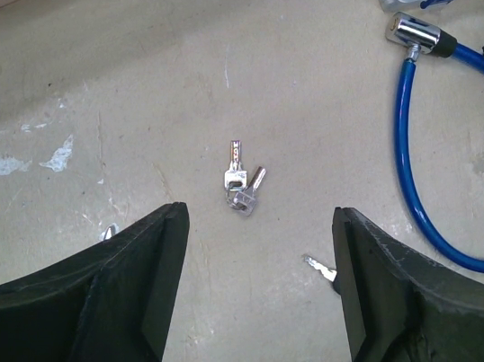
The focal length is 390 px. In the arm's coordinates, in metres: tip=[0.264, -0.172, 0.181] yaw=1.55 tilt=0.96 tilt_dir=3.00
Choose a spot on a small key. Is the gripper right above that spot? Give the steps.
Small key: at (236, 175)
Going straight down, the gripper lands at: (230, 201)
Error right in the image ≈ 0.005 m
Error up in the image ≈ 0.021 m
Image right, in the arm's axes = (cos(yaw), sin(yaw)) = (cos(1.55), sin(1.55)) = (0.021, 1.000)
Image up, in the arm's axes = (-sin(yaw), cos(yaw)) = (-1.000, 0.021)
Move = error right · image right + error up · image up = 0.005 · (0.021, 1.000) + 0.021 · (-1.000, 0.021) = (-0.021, 0.005) m
Goal = tip + move = (0.264, -0.172) + (-0.021, 0.005) = (0.243, -0.167) m
Length of the move = √((-0.021)² + 0.005²) = 0.022 m
Lined up (within 0.02 m)? 0.022 ≥ 0.02, so no
